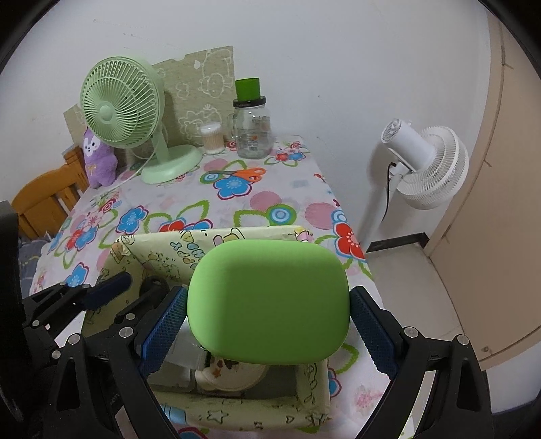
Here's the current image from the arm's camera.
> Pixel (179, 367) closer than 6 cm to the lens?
No
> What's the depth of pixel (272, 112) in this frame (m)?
0.518
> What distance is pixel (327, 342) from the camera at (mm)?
93
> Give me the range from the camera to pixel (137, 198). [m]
0.403
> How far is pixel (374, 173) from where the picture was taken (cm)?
69.8
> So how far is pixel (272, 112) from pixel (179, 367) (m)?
0.595
